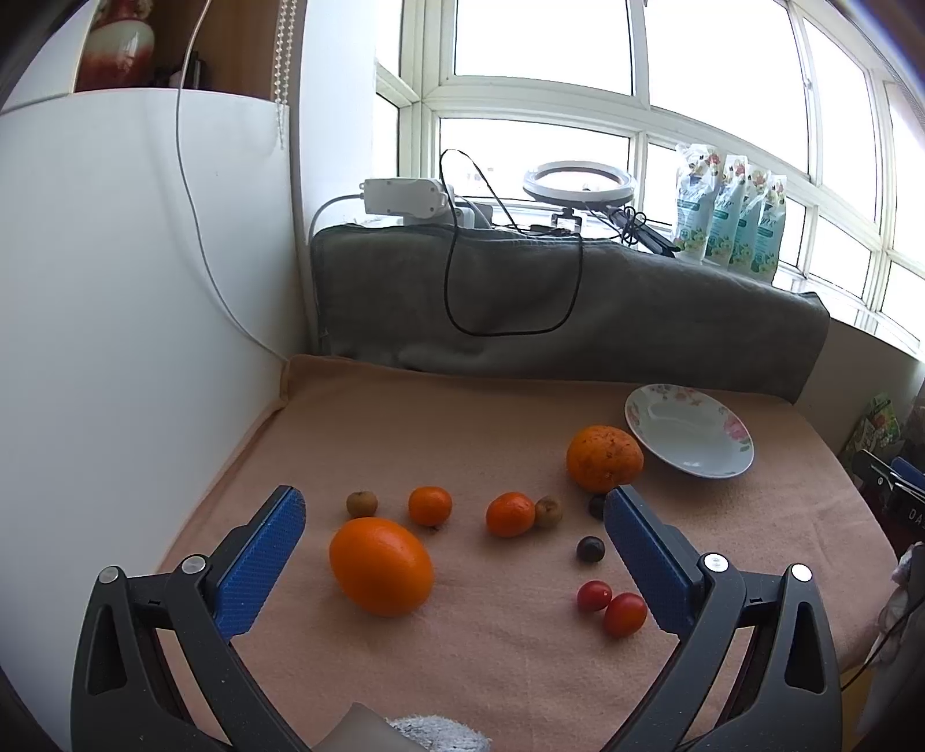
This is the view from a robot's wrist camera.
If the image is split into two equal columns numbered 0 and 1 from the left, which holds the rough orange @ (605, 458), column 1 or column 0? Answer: Column 1.
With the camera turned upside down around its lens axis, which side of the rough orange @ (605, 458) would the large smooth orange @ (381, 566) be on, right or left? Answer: Right.
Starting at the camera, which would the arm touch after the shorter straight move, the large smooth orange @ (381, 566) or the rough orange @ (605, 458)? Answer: The large smooth orange.
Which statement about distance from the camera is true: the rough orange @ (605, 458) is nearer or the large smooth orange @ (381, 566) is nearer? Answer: The large smooth orange is nearer.
